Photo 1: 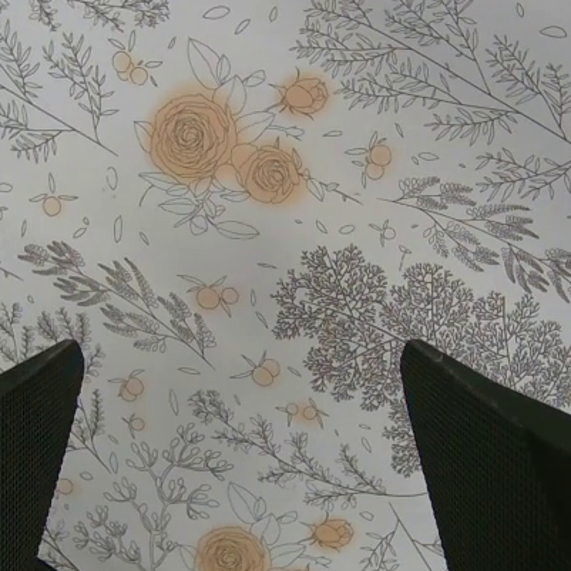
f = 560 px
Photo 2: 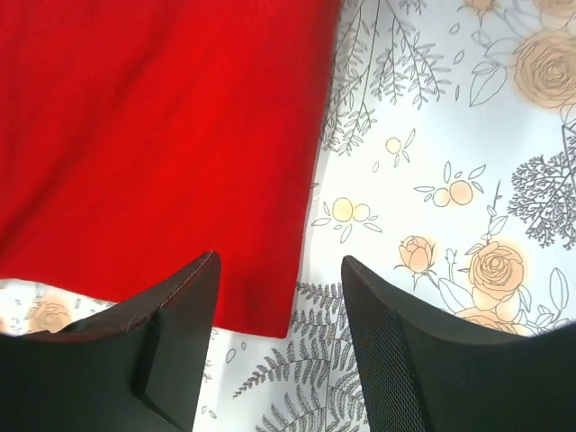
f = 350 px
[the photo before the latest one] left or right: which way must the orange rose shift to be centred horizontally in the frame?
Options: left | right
right

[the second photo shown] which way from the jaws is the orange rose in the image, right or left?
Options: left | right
right

